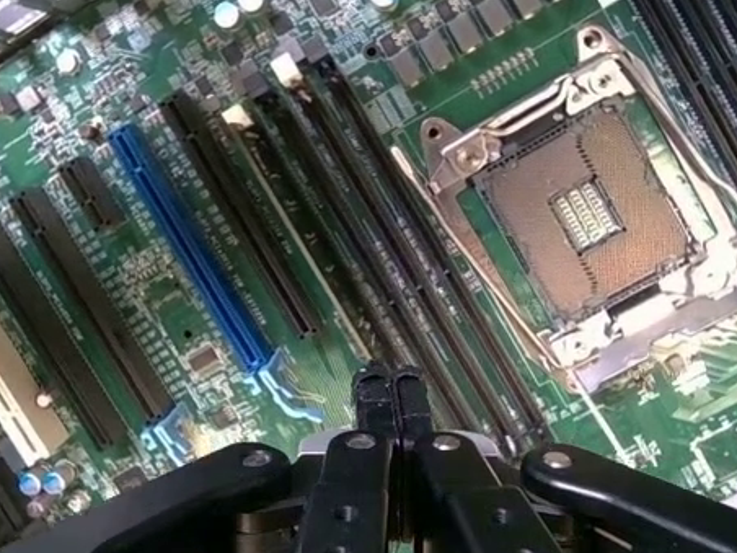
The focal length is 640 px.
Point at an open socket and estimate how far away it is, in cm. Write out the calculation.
Location: (578, 221)
Endpoints: (519, 102), (672, 331)
Size in the image = sqrt((672 - 519)**2 + (331 - 102)**2) = 275 px
True size ~ 8.4 cm
Depth = focal length * true size / size in the image = 640 * 8.4 / 275 = 19.5 cm
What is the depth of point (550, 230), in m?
0.204
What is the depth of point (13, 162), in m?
0.221
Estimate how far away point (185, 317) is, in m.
0.221
